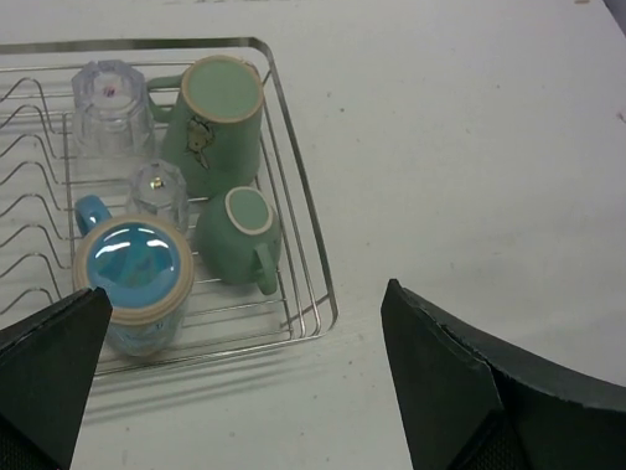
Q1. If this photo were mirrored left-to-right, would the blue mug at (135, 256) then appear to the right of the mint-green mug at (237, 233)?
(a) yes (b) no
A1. a

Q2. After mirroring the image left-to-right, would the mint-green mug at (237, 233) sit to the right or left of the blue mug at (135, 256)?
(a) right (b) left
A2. b

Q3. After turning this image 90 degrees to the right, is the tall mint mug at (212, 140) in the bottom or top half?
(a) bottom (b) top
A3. b

